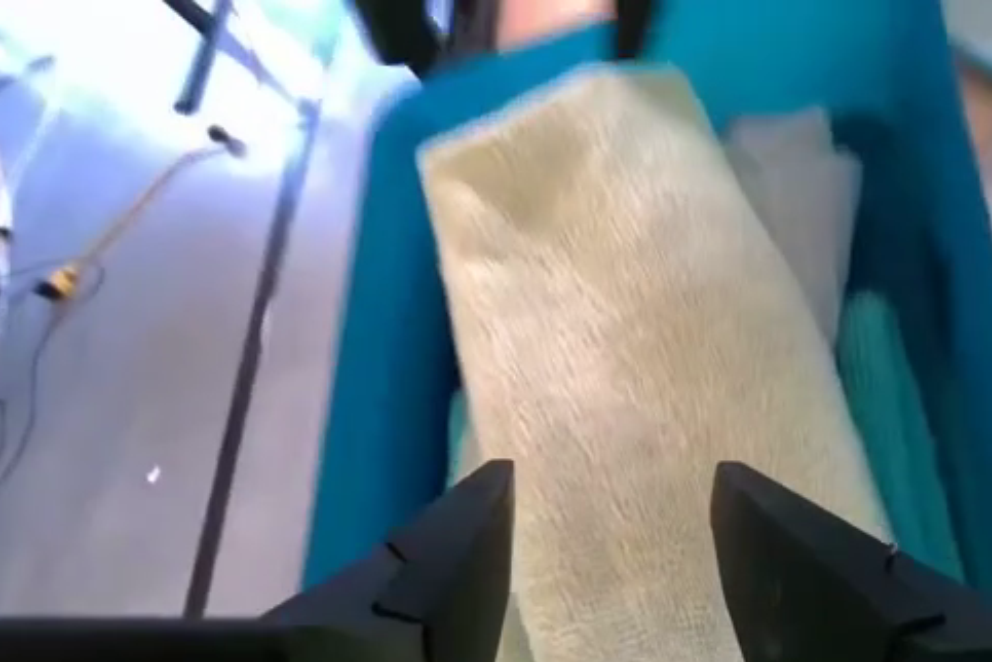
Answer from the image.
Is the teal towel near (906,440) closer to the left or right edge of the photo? Right.
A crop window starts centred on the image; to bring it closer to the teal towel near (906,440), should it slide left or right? Right.
